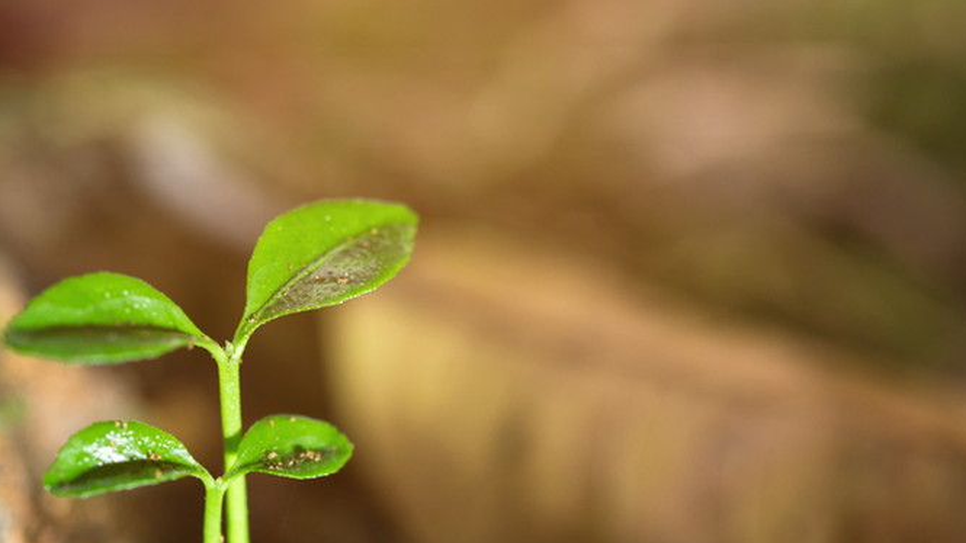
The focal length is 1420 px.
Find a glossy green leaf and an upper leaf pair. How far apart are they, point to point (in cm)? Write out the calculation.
Glossy green leaf: pixel (100, 321), depth ~ 10.2 cm
Upper leaf pair: pixel (273, 288), depth ~ 10.8 cm
Offset across the image ~ 1.2 cm
Depth offset = 10.8 - 10.2 = 0.6 cm
Distance = sqrt(offset across the image**2 + depth offset**2) = sqrt(1.2**2 + 0.6**2) = 1.3 cm
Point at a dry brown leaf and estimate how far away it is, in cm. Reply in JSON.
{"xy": [684, 475], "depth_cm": 16.5}
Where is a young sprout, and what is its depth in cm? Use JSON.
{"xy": [273, 443], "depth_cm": 10.4}
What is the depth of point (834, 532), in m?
0.16
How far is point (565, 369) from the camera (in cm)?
17.5
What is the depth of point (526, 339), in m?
0.18
